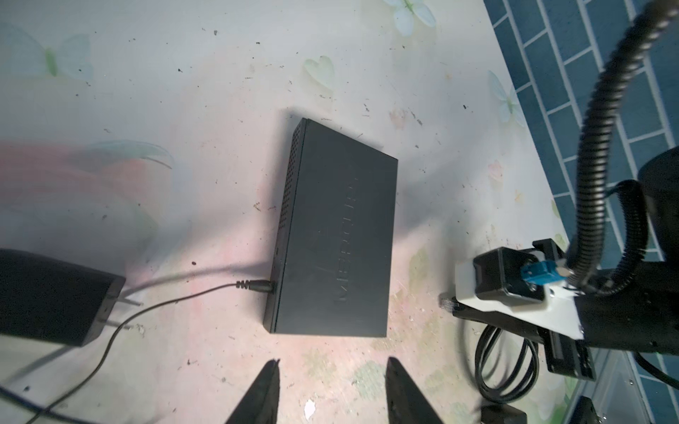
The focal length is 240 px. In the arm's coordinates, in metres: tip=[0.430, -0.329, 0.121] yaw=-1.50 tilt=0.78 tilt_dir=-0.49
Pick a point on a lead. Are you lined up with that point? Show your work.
Lead: pixel (253, 285)
Where the gripper would land if lowered straight down: (273, 329)
Gap right in the image ~ -0.013 m
Gap up in the image ~ 0.028 m
Image right, in the arm's axes = (cos(yaw), sin(yaw)) = (cos(-1.50), sin(-1.50)) = (0.071, -0.997)
Image up, in the arm's axes = (-sin(yaw), cos(yaw)) = (0.997, 0.071)
Move = gap right * image right + gap up * image up = -0.013 * (0.071, -0.997) + 0.028 * (0.997, 0.071) = (0.027, 0.015) m
New position = tip + move = (0.430, -0.329) + (0.027, 0.015) = (0.457, -0.314) m
Length of the move = sqrt(0.027**2 + 0.015**2) = 0.031 m
Lined up (within 0.02 m)? 0.031 >= 0.02, so no
